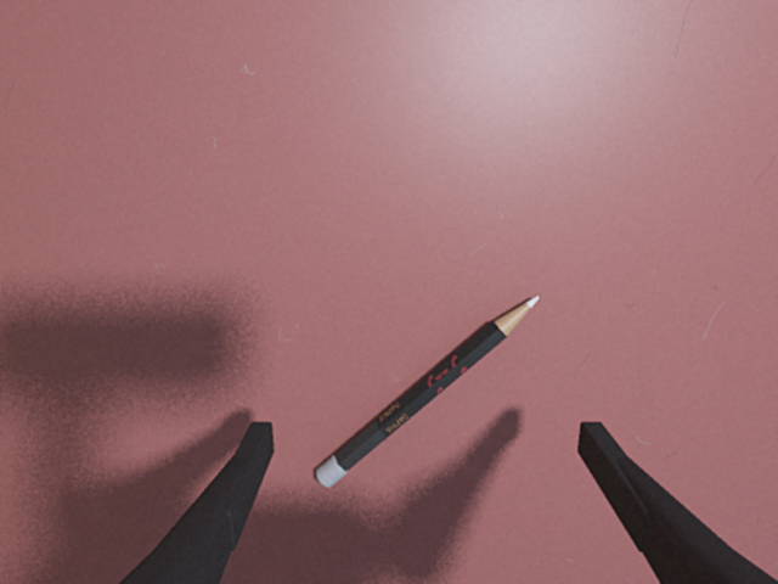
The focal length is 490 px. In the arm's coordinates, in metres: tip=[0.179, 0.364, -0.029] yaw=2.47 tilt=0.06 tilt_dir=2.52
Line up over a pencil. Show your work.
Pencil: at (421, 396)
Spot straight below the gripper: (415, 392)
Gap right in the picture ≈ 0.001 m
Gap up in the picture ≈ 0.000 m
Picture right, in the arm's axes = (cos(yaw), sin(yaw)) = (cos(2.47), sin(2.47)) = (-0.783, 0.622)
Picture up, in the arm's axes = (-sin(yaw), cos(yaw)) = (-0.622, -0.783)
Move = gap right · picture right + gap up · picture up = 0.001 · (-0.783, 0.622) + 0.000 · (-0.622, -0.783) = (-0.001, 0.001) m
New position = tip + move = (0.179, 0.364) + (-0.001, 0.001) = (0.178, 0.365) m
Distance to move = √((-0.001)² + 0.001²) = 0.001 m
Lined up before moving (within 0.02 m)? 0.001 < 0.02, so yes
